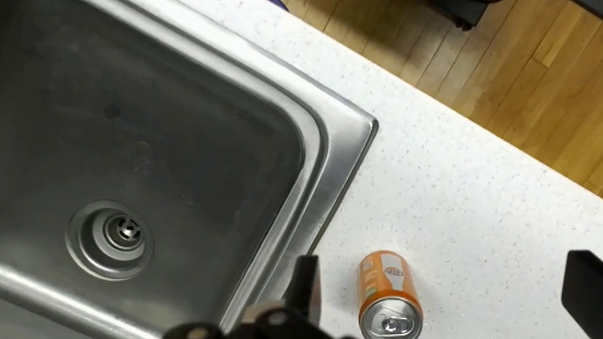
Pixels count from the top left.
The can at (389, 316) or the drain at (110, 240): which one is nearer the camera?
can
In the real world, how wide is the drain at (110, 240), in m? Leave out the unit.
0.108
